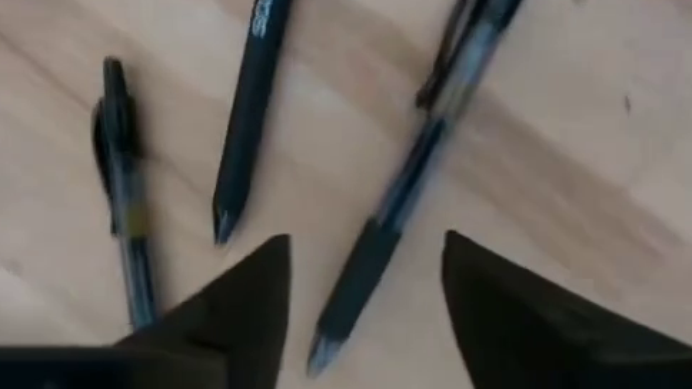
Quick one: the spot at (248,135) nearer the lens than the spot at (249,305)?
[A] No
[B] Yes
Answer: [A] No
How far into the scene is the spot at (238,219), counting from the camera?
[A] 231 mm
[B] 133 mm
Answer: [B] 133 mm
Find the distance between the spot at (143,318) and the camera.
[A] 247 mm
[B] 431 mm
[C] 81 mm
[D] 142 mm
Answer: [D] 142 mm
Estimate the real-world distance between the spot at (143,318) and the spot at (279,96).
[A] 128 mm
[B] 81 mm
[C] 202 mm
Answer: [B] 81 mm
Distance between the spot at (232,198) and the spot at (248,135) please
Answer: 19 mm
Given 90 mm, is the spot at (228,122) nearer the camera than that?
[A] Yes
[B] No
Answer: [B] No
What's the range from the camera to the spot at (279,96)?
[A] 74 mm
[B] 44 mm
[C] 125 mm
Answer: [C] 125 mm
